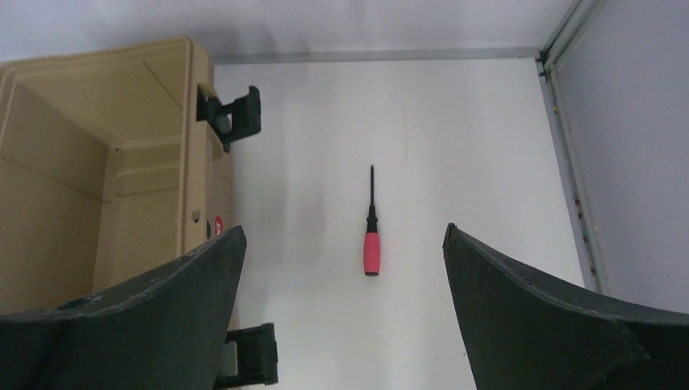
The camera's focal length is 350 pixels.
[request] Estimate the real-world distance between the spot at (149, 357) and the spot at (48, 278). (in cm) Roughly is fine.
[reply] 45 cm
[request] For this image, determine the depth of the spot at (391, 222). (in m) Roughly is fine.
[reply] 0.49 m
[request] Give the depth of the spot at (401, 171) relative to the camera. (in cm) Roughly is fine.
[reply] 52 cm
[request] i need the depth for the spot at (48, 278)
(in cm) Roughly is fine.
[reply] 40 cm
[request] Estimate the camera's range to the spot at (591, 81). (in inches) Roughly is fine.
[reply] 20 in
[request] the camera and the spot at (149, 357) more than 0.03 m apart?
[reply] Yes
